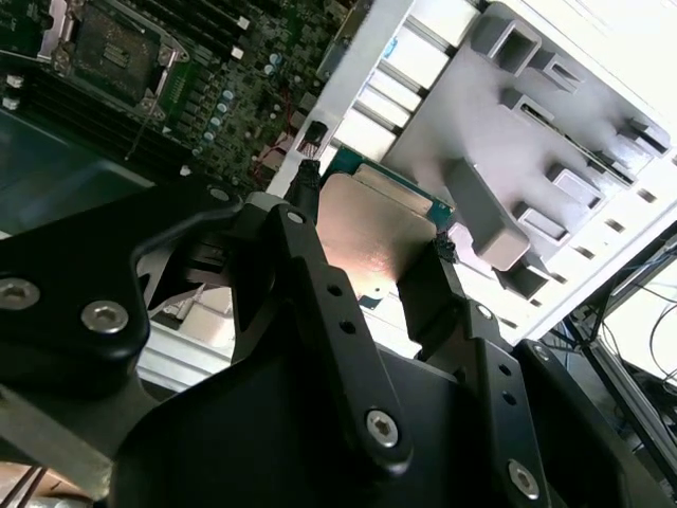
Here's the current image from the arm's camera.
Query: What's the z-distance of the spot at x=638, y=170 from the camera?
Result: 398 millimeters.
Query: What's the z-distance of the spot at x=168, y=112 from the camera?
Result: 361 millimeters.
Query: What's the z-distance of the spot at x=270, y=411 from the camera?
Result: 65 millimeters.
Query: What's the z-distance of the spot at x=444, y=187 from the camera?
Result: 412 millimeters.
